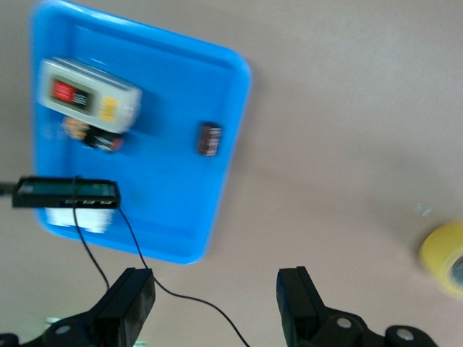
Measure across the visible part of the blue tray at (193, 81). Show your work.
Real span ≈ 26.8 cm
Opposite edges: (32, 109), (230, 162)
Span in the image = √((230 - 32)² + (162 - 109)²) = 205 px
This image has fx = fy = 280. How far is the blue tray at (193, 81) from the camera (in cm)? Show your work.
Depth = focal length · real span / span in the image = 280 · 26.8 / 205 = 36.6 cm
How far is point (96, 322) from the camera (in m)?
0.103
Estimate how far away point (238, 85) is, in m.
0.350
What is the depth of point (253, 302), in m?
0.532
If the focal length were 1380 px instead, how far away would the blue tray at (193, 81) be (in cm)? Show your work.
Depth = focal length · real span / span in the image = 1380 · 26.8 / 205 = 180.4 cm
